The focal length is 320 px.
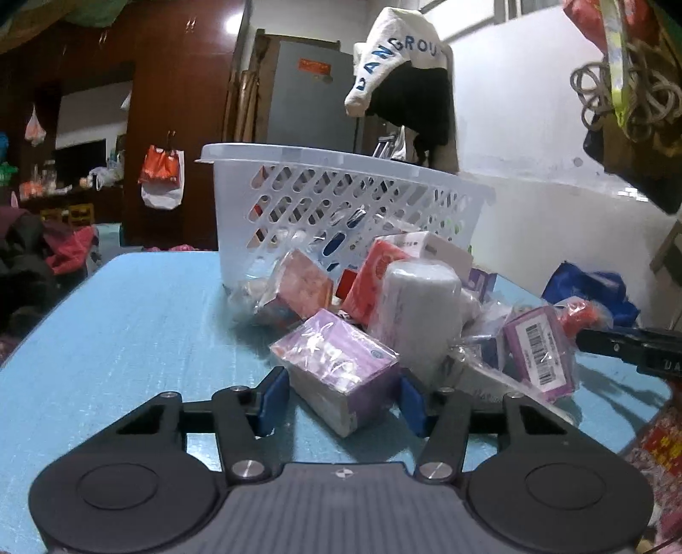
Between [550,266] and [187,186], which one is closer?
[550,266]

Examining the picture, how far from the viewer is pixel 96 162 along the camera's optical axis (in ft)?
6.122

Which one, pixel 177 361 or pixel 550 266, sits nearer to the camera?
pixel 177 361

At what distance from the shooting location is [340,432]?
13.6 cm

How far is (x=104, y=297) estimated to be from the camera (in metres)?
0.229

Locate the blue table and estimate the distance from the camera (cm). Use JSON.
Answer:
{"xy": [128, 320], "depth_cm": 20.4}

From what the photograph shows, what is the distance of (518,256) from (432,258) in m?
0.864

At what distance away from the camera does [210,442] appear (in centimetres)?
12.3

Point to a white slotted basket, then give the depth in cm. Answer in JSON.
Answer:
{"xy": [341, 200], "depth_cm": 24.4}

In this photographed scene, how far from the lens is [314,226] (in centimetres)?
25.2

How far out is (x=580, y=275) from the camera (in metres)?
0.623

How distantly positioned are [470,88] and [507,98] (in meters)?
0.248

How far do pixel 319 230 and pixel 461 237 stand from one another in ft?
0.450

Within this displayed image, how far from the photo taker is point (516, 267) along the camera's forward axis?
90.7 centimetres

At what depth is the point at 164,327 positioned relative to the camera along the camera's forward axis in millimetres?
206

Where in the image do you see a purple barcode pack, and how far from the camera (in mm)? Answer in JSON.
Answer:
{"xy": [539, 354], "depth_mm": 162}

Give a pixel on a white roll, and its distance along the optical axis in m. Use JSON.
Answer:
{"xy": [418, 307], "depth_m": 0.149}

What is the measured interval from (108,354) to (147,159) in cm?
228.0

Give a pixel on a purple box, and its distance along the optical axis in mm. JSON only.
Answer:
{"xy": [337, 362], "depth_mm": 138}

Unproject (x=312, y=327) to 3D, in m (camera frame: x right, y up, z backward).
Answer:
(-0.014, -0.013, -0.160)

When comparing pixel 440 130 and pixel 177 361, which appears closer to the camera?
pixel 177 361

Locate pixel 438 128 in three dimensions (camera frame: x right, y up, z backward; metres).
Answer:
(0.422, 0.748, -1.169)
